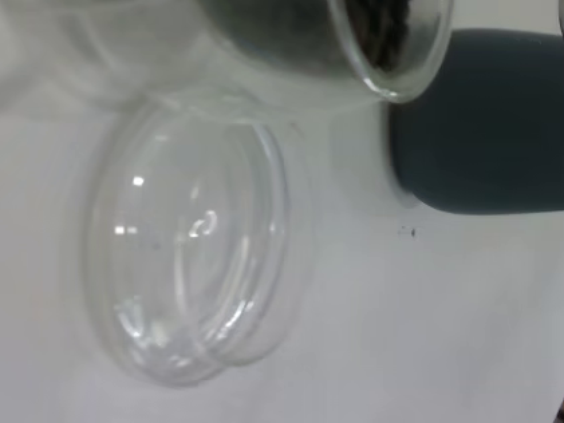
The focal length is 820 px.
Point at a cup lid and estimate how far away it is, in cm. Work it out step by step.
Pixel: (186, 245)
Endpoints: (169, 386), (202, 120)
Size in pixels = √((202 - 169)² + (386 - 120)²) = 268 px
Real size ≈ 8.0 cm
Distance = focal length · real size / size in pixels = 820 · 8.0 / 268 = 24.5 cm
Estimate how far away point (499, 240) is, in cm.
57.2
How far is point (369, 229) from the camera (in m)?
0.37
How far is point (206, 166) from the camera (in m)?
0.26
